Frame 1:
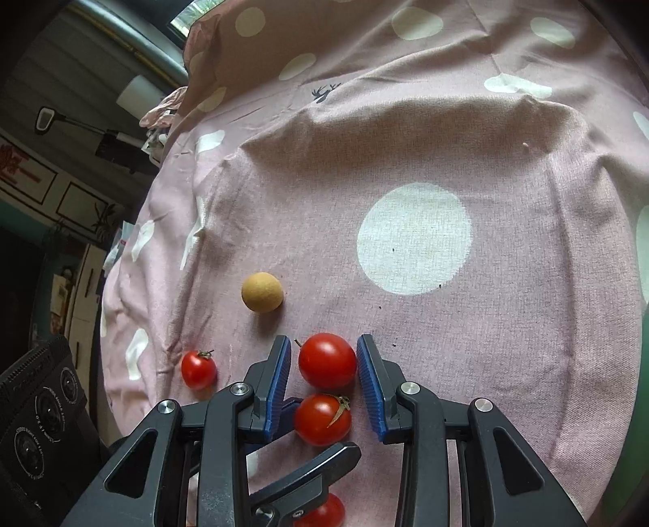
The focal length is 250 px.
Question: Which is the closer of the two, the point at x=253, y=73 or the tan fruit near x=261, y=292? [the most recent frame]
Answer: tan fruit near x=261, y=292

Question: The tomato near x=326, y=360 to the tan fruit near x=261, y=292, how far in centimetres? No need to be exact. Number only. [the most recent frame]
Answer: 6

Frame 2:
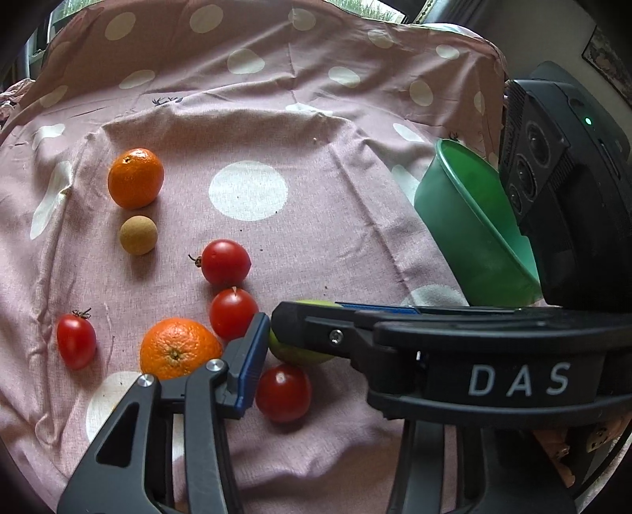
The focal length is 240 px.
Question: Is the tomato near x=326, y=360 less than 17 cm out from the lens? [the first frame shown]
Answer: Yes.

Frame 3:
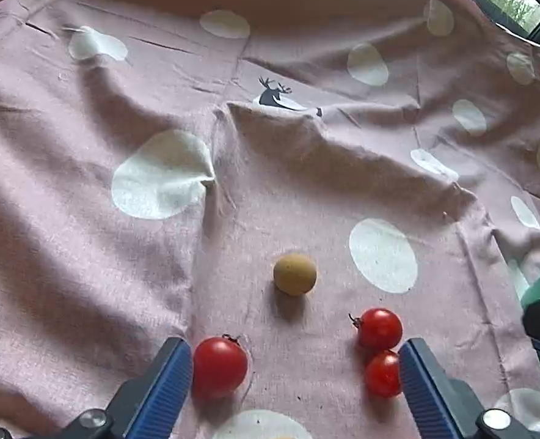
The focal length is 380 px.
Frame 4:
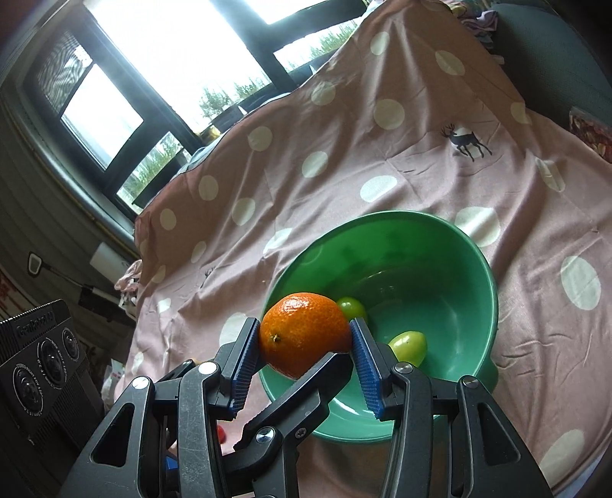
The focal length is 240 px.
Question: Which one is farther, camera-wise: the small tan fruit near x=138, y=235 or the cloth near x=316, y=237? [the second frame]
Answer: cloth

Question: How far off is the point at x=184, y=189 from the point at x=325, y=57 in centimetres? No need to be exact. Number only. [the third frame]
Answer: 32

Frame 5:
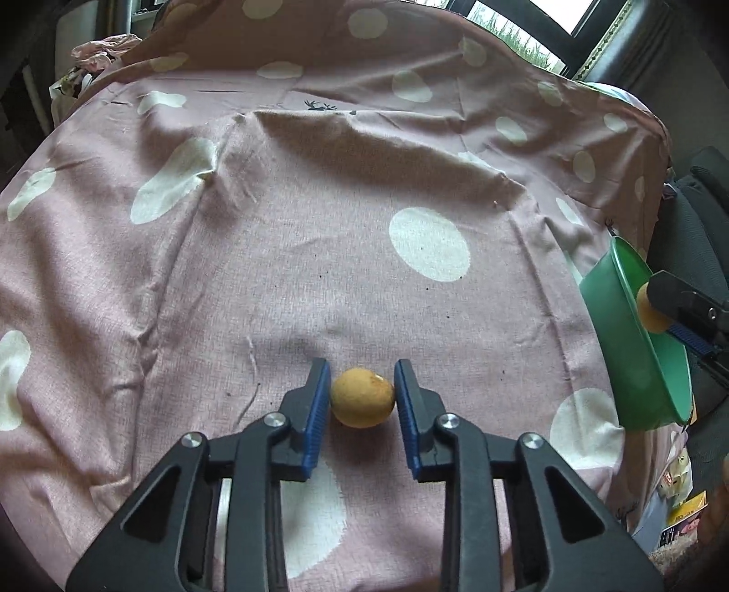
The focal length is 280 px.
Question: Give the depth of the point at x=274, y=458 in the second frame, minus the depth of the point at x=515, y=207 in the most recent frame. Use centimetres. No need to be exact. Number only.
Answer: -16

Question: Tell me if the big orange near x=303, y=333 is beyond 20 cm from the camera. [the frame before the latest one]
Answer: No.

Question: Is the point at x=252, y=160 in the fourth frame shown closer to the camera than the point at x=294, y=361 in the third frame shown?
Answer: No.

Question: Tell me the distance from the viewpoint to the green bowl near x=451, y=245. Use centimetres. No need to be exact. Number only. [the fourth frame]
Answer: 17

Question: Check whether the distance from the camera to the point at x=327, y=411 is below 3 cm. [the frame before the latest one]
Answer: No.

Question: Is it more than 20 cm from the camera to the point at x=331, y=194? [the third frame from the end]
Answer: Yes.

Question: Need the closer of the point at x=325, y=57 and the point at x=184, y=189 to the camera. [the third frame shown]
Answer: point at x=184, y=189

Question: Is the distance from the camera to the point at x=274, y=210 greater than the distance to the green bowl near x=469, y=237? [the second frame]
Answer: Yes.

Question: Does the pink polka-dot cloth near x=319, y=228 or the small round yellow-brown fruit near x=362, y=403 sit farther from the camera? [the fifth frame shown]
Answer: pink polka-dot cloth

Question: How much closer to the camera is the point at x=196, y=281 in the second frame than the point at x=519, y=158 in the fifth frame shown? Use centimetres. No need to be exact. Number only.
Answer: 24

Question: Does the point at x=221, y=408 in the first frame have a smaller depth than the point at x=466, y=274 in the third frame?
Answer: Yes.

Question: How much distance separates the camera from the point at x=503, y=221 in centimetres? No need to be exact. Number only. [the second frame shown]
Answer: 26

